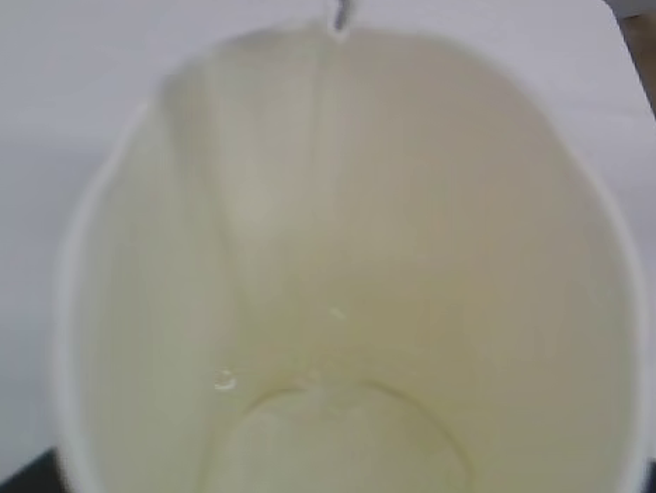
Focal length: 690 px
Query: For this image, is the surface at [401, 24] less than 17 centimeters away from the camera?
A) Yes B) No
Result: B
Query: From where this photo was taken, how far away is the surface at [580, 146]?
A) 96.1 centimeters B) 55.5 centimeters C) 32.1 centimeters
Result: C
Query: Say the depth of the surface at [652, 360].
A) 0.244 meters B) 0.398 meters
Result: A
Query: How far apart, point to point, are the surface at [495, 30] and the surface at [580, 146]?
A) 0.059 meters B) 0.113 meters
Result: B
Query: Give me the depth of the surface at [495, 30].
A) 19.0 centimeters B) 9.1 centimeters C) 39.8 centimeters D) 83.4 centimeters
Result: C
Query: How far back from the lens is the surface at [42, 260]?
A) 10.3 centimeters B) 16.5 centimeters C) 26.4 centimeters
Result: C
